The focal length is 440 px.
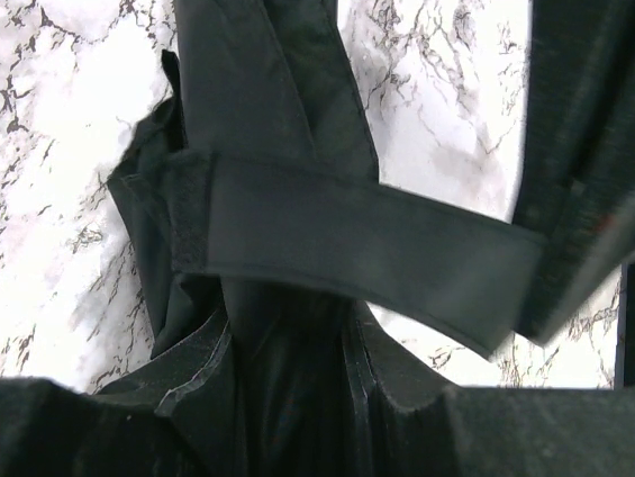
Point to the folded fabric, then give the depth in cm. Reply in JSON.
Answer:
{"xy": [283, 394], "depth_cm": 10.2}

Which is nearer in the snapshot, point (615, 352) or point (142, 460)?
point (142, 460)

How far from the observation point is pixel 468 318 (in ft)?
0.28

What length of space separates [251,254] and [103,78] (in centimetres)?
11.1

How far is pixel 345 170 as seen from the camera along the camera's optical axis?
0.10 m

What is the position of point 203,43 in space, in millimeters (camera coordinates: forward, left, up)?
(101, 26, 44)

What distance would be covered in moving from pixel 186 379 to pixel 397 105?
180 mm

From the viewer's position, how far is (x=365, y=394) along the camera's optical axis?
8.2 centimetres

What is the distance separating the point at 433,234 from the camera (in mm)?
87

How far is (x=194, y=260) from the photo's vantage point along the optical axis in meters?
0.10

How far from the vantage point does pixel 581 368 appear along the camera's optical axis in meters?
0.24

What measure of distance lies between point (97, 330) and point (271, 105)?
0.313 ft

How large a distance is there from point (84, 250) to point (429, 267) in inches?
4.50

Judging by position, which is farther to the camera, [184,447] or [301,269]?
[301,269]

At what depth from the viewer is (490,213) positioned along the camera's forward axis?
0.23m

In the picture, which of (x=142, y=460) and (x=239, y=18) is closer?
(x=142, y=460)

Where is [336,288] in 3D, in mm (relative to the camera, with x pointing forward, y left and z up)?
(89, -4, -10)

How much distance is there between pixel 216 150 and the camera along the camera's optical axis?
0.316 ft

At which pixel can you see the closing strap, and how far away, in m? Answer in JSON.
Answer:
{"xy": [350, 241], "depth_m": 0.090}
